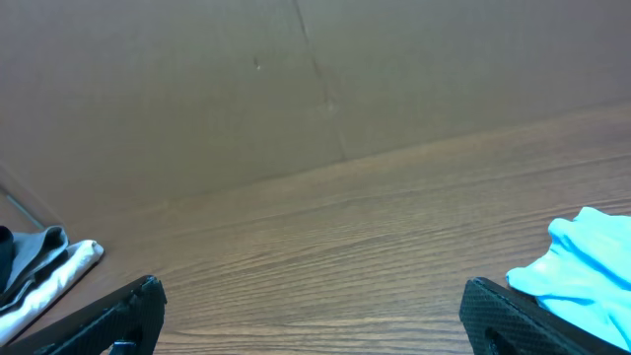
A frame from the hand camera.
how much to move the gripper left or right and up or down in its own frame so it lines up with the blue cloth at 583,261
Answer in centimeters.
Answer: 23.0 centimeters right; 10.8 centimeters down
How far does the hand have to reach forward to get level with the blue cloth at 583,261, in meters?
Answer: 0.146 meters
